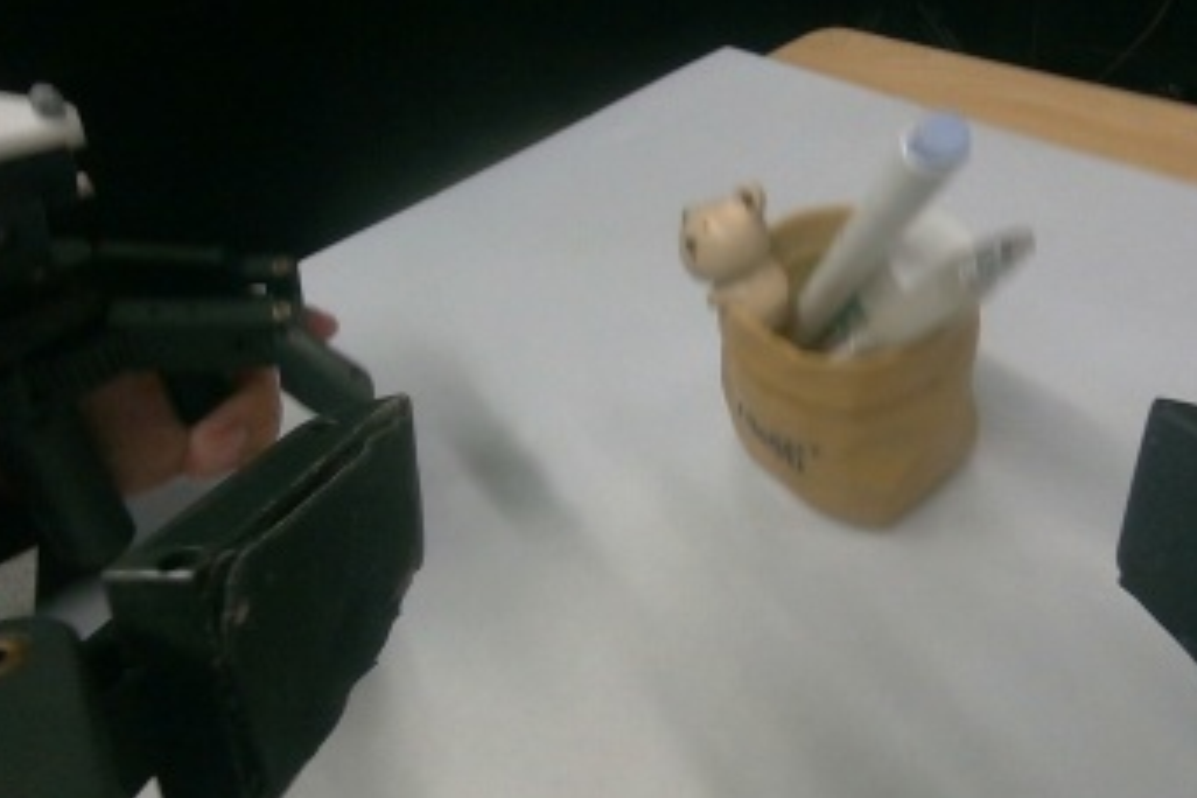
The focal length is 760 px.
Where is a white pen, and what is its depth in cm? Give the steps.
Location: (897, 309)
Edge pixels: (921, 271), (942, 327)
Size in pixels = √((942 - 921)² + (327 - 271)²) = 60 px
Real size ≈ 1.5 cm
Distance from the camera = focal length · real size / size in pixels = 760 · 1.5 / 60 = 19.0 cm
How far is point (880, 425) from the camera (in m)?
0.212
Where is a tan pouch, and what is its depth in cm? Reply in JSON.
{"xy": [855, 425], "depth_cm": 21.2}
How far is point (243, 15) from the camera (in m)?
0.754
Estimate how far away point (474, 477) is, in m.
0.308
